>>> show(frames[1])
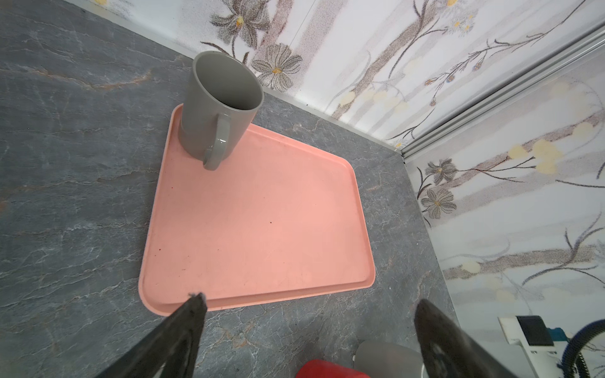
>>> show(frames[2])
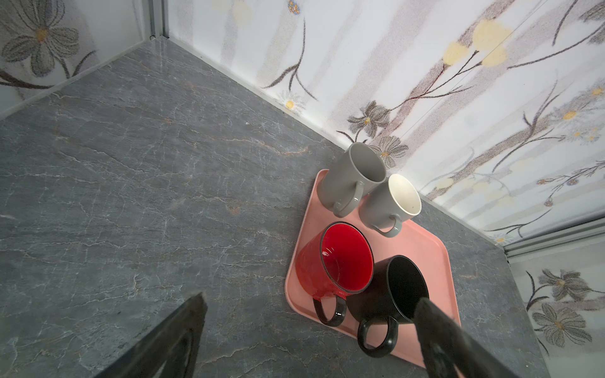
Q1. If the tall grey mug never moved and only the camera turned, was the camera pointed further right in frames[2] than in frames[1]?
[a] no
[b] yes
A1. [a]

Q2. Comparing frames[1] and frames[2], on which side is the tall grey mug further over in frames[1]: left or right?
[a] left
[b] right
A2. [a]

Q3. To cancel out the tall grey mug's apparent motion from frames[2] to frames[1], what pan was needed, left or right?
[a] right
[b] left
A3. [b]

